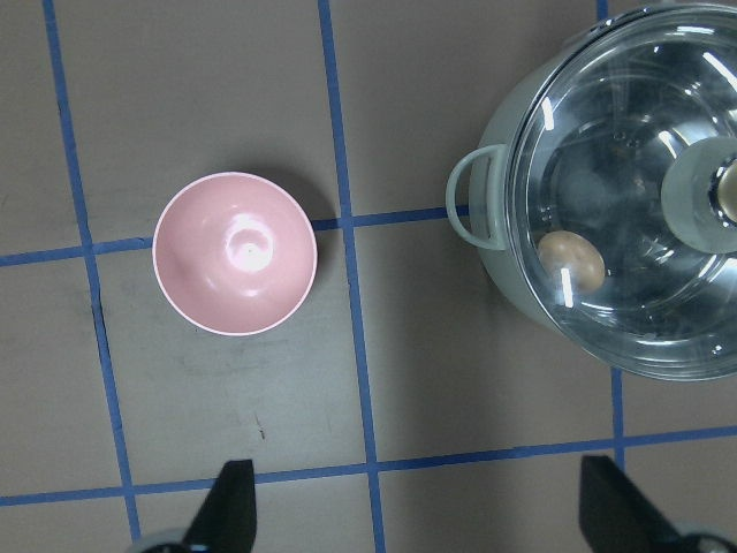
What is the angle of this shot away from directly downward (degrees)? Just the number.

7

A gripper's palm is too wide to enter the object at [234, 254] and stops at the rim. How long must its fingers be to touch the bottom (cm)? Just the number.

5

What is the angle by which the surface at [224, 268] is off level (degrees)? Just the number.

11

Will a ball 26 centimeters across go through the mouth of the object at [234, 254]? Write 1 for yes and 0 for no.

0

